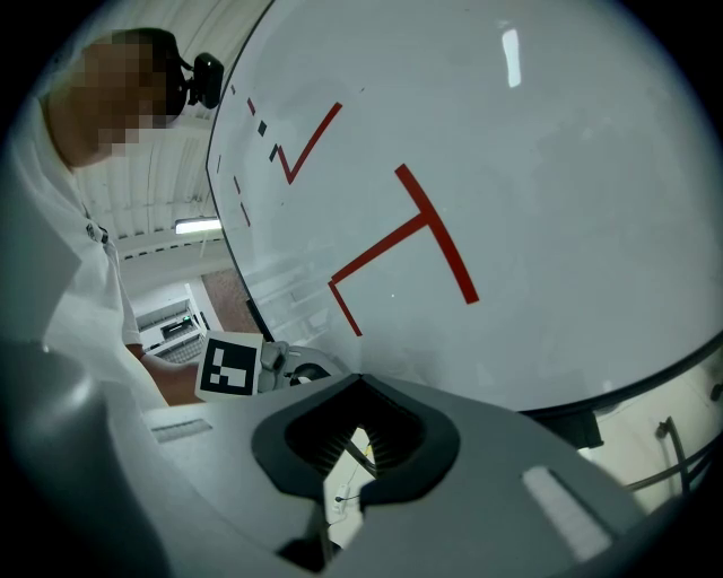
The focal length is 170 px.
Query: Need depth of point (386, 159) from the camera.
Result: ~12.1 centimetres.
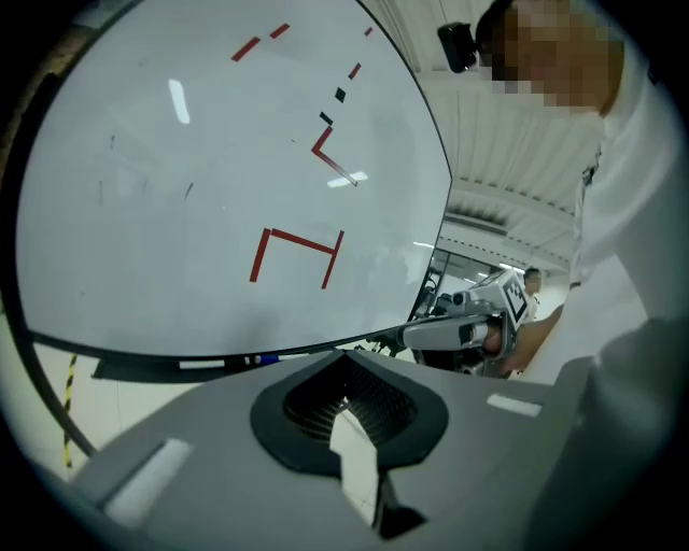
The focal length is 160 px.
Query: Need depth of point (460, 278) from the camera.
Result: ~436.9 centimetres.
